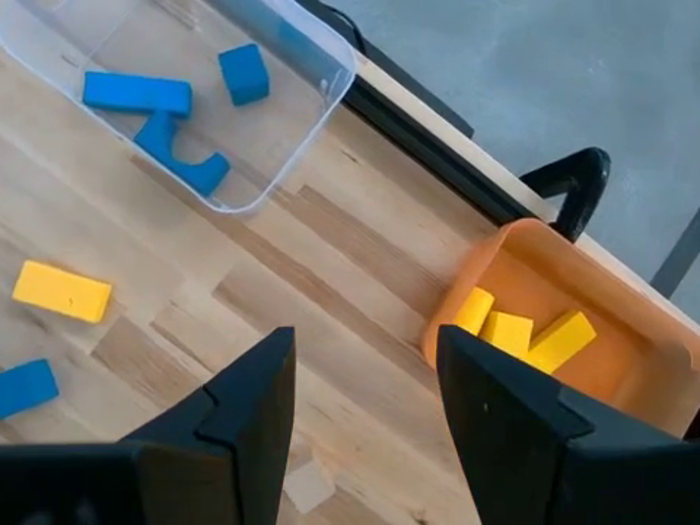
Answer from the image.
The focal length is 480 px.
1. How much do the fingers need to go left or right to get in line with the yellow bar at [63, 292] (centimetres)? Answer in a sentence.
Taken left-right from the claw, the yellow bar at [63, 292] is located 20.2 cm left.
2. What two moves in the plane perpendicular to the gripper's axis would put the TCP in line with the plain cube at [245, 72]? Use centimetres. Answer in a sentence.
The sideways and vertical offset from the gripper's axis to the plain cube at [245, 72] is 7.1 cm left and 6.6 cm up.
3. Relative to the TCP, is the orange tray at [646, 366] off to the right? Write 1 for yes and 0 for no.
1
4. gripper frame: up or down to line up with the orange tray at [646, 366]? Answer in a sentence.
In gripper coordinates, pointing straight at the orange tray at [646, 366] requires the gripper to move down.
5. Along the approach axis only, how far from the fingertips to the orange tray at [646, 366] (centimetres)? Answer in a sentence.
The remaining forward travel before the fingers are even with the orange tray at [646, 366] is 24.3 cm.
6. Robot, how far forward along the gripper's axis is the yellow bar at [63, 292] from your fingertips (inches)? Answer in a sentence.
Moving straight along its axis, the tool tip reaches the level of the yellow bar at [63, 292] after 8.5 in.
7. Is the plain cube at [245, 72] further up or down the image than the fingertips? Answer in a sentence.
The plain cube at [245, 72] is further up in the image.
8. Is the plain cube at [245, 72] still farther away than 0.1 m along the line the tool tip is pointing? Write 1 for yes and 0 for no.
1
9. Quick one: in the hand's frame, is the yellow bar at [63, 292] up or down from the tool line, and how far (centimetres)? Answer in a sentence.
For the arm to point straight at the yellow bar at [63, 292], its up/down shift in the gripper's own frame is 8.3 cm down.
